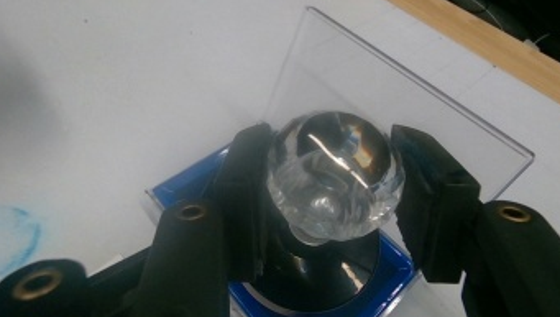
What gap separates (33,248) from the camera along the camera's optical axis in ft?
0.668

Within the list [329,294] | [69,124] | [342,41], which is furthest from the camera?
[69,124]

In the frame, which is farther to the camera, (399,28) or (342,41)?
(399,28)

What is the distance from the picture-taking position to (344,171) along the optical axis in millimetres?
84

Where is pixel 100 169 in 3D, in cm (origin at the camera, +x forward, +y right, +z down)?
(23.5, -11.4, 0.7)

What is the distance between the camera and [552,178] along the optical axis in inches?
9.65

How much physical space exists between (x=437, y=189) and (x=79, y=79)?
289 millimetres

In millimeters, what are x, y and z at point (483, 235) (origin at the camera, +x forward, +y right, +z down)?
(68, 40, 15)

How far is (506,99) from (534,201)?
0.101 metres

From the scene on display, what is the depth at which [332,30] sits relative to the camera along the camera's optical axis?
192mm

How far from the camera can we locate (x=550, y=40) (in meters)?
1.400

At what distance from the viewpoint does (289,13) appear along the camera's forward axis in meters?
0.352

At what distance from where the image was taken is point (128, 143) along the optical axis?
24.8cm

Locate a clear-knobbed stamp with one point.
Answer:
[334, 173]

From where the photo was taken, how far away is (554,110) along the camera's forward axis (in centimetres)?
28.6

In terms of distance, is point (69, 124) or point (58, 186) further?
point (69, 124)

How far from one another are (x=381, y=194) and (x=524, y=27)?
6.137ft

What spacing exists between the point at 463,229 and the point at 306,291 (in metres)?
0.051
